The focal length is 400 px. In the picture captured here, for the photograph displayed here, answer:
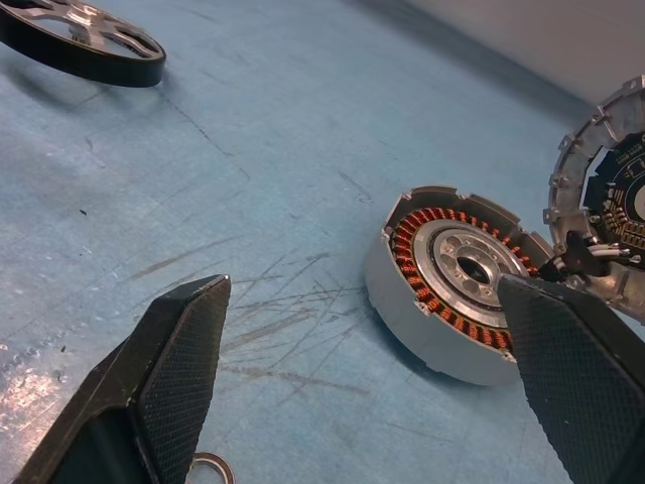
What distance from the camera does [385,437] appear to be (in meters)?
0.15

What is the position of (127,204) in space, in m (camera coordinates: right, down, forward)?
(-0.090, -0.018, 0.186)

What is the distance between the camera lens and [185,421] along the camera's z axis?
0.07 metres

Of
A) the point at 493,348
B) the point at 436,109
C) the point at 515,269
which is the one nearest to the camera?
the point at 493,348

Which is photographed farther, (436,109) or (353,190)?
(436,109)

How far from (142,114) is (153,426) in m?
0.21

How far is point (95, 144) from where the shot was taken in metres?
0.20

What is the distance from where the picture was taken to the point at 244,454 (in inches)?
5.20

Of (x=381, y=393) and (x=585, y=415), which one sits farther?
(x=381, y=393)

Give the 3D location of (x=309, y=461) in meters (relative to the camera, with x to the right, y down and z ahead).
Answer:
(-0.003, 0.076, 0.137)

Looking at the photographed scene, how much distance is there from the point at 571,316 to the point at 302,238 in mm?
144

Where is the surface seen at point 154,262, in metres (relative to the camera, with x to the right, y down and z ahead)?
(-0.070, 0.008, 0.169)

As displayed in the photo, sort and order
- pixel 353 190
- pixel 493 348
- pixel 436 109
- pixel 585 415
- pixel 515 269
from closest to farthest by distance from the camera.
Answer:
pixel 585 415 → pixel 493 348 → pixel 515 269 → pixel 353 190 → pixel 436 109

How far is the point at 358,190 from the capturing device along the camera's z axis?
250 millimetres

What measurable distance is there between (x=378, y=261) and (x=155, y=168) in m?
0.12

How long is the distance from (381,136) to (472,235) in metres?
0.13

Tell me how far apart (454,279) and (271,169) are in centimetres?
12.2

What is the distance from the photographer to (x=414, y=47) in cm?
46.7

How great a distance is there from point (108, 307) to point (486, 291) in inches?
6.17

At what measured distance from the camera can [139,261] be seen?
16.8 centimetres

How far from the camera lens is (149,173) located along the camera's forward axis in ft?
0.67

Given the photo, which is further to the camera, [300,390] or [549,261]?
[549,261]

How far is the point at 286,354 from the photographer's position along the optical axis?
0.16 m
